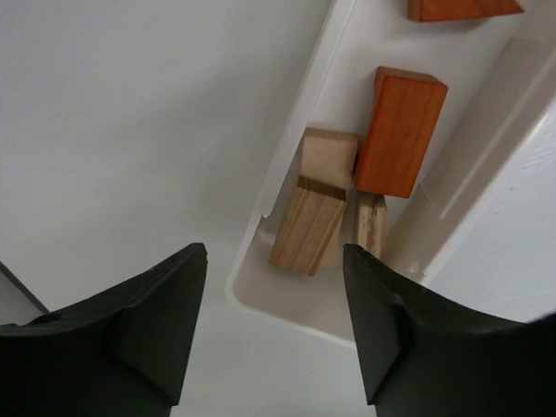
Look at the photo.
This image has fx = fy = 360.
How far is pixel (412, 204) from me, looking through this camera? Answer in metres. 0.220 m.
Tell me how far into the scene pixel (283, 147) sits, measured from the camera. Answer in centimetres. 15.9 cm.
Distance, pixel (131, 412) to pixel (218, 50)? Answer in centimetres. 17.7 cm.
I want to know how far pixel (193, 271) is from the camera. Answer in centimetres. 13.5 cm.
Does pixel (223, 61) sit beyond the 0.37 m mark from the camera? No.
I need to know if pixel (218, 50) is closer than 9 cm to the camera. No.
